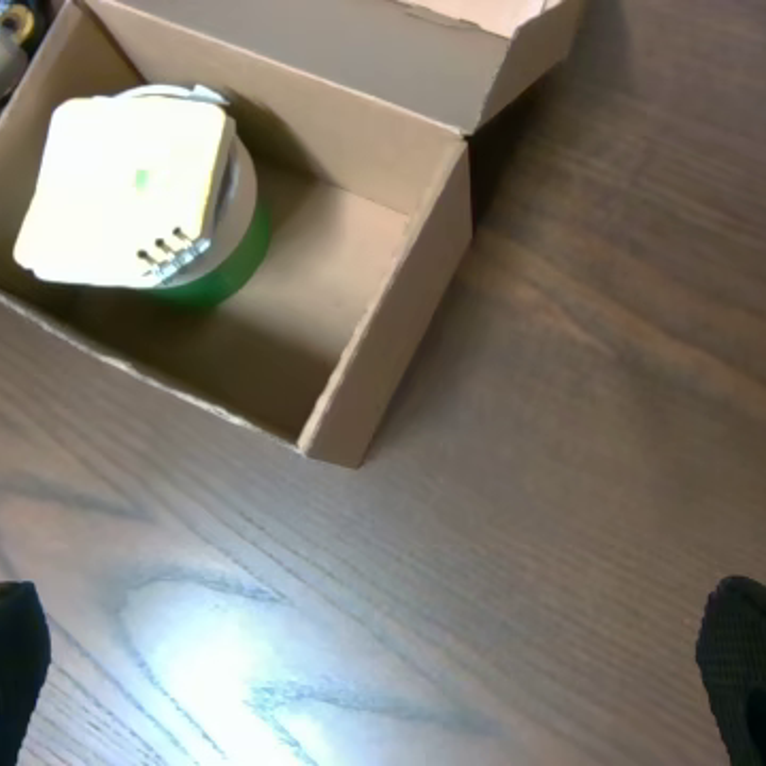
remaining stroke from the fingertips to the box at pixel column 362, row 81 - 222 mm
jaw alignment to the box at pixel column 362, row 81 - Left: 4 mm / up: 65 mm
